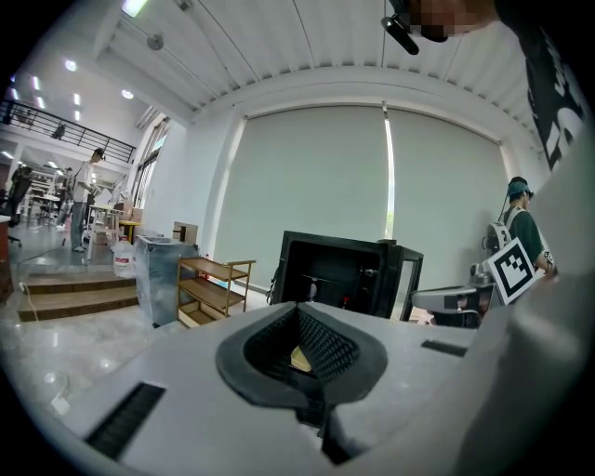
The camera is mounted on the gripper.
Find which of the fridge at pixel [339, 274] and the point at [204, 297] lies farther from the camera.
the point at [204, 297]

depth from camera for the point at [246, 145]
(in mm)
about 1529 mm

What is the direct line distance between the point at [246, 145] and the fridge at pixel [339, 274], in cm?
about 179.8 cm

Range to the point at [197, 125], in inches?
about 64.5 in

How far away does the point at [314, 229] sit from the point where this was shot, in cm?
about 123.5 cm

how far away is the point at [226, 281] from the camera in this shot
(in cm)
about 90.0 cm

